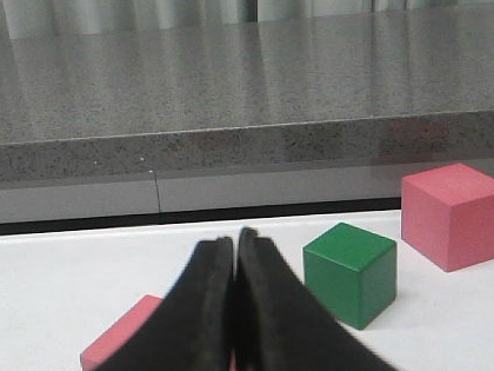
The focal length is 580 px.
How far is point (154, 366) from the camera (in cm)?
7.1
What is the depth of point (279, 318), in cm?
8.5
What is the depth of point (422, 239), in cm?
48.4
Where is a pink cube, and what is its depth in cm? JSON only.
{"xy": [456, 218], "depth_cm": 44.6}
